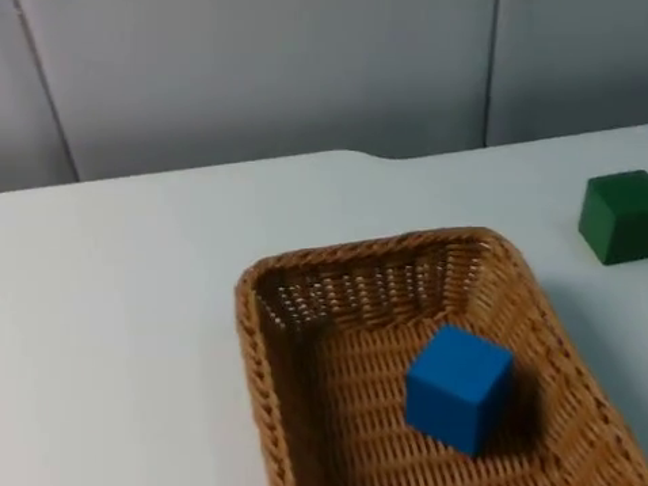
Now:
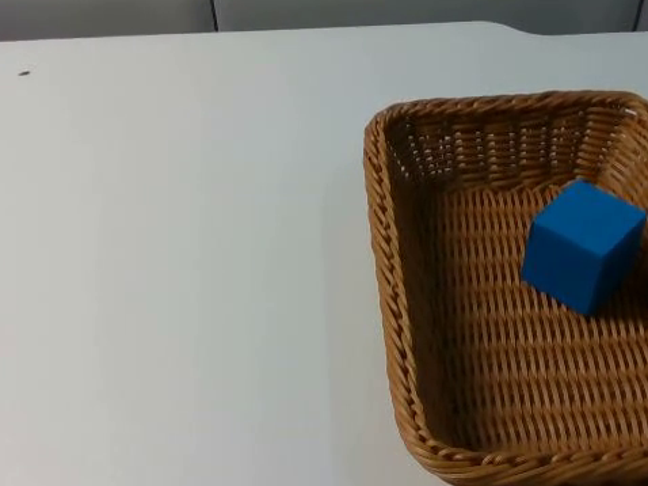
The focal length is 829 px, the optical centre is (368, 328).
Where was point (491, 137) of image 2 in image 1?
[359, 280]
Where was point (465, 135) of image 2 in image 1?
[334, 280]
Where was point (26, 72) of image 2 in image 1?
out of view
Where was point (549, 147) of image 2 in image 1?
[416, 283]
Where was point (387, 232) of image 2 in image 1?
[267, 402]
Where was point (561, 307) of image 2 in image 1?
[448, 449]
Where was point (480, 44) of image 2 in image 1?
[340, 174]
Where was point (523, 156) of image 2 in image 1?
[393, 294]
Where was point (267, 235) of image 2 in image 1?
[146, 403]
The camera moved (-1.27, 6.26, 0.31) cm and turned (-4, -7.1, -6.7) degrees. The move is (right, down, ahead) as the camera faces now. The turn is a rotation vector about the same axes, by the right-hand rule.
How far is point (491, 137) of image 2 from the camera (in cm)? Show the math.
Same point in image 1: (359, 280)
Lens distortion: small
With the camera's turn undone = (359, 280) rotated by (4, 7.1, 6.7) degrees = (471, 226)
Disparity in y = 226 - 137 = 89 px
Pixels from centre = 226 - 328 = -102 px
Depth = (focal length * move down - pixels from centre * move ahead) / disparity = (829 * 6.26 - (-102) * 0.31) / 89 = (5189.54 - (-31.62)) / 89 = 5221.16 / 89 = 58.7 cm
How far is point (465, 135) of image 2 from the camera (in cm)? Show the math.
Same point in image 1: (334, 280)
Lens distortion: small
With the camera's turn undone = (334, 280) rotated by (4, 7.1, 6.7) degrees = (446, 224)
Disparity in y = 224 - 135 = 89 px
Pixels from centre = 224 - 328 = -104 px
Depth = (focal length * move down - pixels from centre * move ahead) / disparity = (829 * 6.26 - (-104) * 0.31) / 89 = (5189.54 - (-32.24)) / 89 = 5221.78 / 89 = 58.7 cm
